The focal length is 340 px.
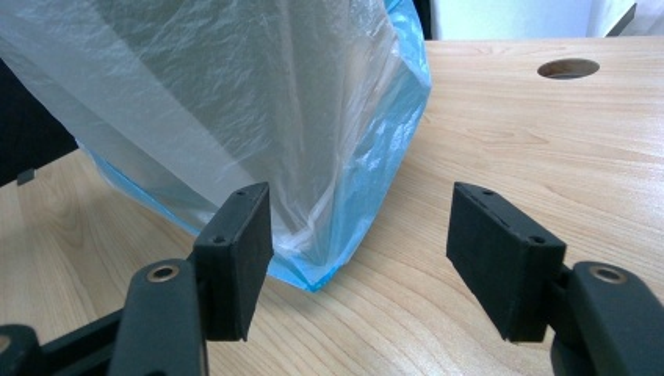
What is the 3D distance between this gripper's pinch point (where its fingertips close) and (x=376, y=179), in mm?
77

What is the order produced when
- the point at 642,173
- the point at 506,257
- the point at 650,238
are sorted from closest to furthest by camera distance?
1. the point at 506,257
2. the point at 650,238
3. the point at 642,173

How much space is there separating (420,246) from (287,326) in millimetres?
89

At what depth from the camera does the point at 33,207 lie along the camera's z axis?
15.56 inches

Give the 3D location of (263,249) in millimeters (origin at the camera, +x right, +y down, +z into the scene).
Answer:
(-19, 17, 95)

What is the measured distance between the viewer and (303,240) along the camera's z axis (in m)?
0.181

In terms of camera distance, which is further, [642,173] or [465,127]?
[465,127]

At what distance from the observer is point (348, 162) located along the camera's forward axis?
0.185m

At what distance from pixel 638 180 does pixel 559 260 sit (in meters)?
0.186

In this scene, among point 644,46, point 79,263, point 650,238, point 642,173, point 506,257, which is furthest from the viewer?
point 644,46

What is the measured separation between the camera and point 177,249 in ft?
0.857

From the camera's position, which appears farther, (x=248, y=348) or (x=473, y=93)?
(x=473, y=93)

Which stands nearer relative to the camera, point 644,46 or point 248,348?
point 248,348

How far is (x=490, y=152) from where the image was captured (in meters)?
0.256

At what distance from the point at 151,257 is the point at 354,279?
16.5 centimetres

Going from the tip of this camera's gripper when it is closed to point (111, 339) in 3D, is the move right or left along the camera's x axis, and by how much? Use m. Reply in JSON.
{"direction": "left", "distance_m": 0.052}

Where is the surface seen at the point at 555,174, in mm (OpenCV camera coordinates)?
(146, -8, 220)

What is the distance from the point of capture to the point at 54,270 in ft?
0.927

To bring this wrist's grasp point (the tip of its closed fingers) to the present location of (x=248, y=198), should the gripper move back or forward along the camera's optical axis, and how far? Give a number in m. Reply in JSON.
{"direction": "back", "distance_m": 0.019}

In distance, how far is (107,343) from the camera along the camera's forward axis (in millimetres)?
65

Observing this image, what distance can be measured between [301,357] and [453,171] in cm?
16.4

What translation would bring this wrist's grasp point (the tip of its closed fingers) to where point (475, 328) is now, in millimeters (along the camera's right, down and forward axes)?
(58, 59, 45)

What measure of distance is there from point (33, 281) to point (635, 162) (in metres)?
0.449

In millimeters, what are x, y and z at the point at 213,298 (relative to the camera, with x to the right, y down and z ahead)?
(-25, 24, 73)

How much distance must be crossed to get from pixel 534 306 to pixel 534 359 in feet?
0.304

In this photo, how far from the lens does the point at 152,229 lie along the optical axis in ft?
0.961

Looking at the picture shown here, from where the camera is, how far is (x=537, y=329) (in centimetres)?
7.4
